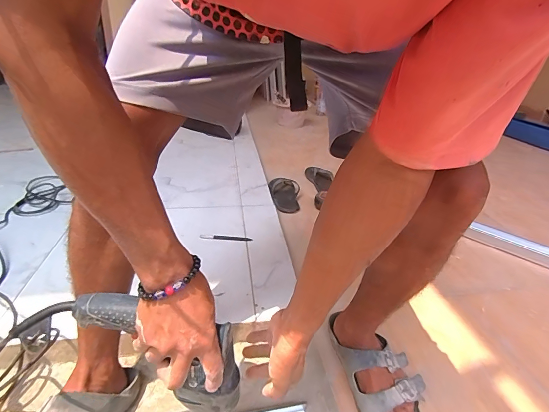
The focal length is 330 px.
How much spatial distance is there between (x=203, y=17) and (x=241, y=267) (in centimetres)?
58.4

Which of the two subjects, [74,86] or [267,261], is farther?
[267,261]

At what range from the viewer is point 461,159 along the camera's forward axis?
28.2 cm

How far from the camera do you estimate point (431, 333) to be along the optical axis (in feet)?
2.368

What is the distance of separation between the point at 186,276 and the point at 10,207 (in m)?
0.961

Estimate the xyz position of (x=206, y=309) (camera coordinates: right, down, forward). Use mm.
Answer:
(-73, 112, 366)

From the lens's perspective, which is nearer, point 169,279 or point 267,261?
point 169,279

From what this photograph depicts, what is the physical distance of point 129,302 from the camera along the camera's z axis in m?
0.381

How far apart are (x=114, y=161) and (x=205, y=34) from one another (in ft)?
0.781

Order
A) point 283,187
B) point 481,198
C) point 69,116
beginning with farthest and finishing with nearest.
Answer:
point 283,187 > point 481,198 > point 69,116

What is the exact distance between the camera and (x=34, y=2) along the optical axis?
0.697 feet

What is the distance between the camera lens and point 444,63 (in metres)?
0.225

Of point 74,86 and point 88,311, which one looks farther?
point 88,311

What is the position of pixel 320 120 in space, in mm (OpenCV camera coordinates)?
(330, -616, 2330)

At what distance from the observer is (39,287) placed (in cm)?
73.7

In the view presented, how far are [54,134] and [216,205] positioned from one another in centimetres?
86.2

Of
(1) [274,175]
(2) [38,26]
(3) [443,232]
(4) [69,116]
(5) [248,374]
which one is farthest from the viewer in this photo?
(1) [274,175]

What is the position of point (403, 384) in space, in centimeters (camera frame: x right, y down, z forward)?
(22.0, 30.3, 56.6)

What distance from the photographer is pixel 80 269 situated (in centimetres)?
47.5

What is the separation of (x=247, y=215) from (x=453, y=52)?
0.868m

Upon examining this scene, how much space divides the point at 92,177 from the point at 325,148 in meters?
1.446

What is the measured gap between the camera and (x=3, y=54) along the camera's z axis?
22.5 cm

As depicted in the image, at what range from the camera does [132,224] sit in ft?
1.016
